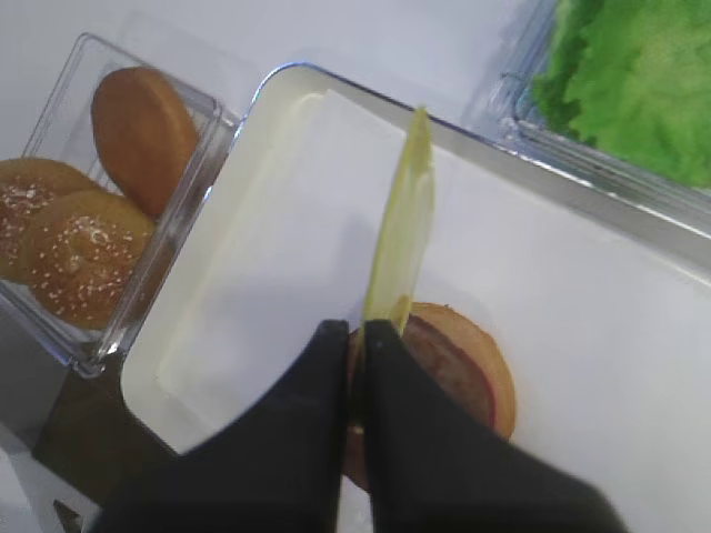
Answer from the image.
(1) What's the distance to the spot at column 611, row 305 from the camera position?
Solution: ~27.7 cm
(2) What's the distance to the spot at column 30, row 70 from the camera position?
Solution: ~45.7 cm
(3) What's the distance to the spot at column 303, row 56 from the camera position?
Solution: ~36.0 cm
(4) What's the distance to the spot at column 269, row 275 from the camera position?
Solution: ~35.2 cm
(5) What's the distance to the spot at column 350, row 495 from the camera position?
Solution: ~31.6 cm
